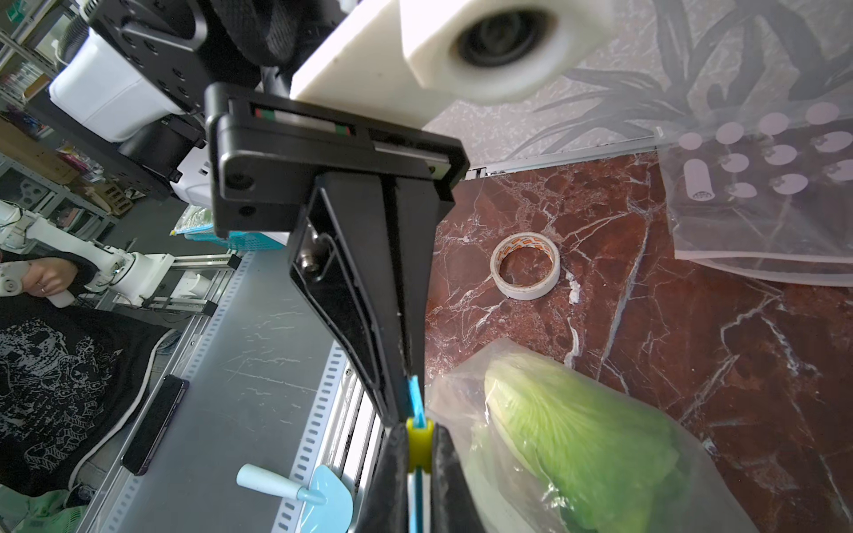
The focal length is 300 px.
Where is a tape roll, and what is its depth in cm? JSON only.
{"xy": [528, 239], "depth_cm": 44.5}
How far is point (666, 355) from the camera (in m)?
0.328
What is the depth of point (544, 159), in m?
0.529
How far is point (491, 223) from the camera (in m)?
0.507
